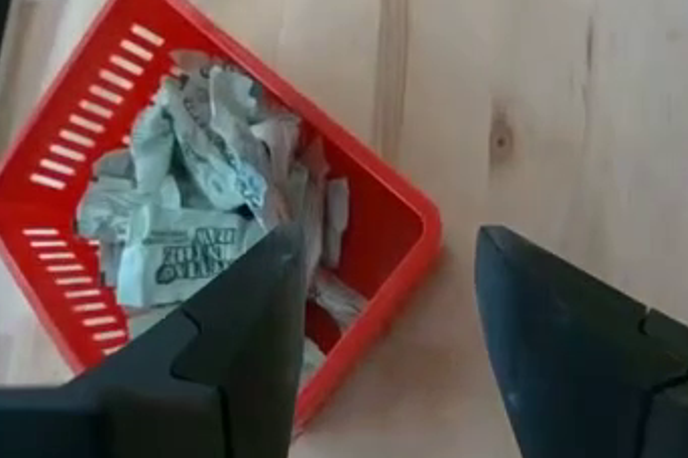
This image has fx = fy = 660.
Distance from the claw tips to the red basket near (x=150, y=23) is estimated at 168 millimetres.
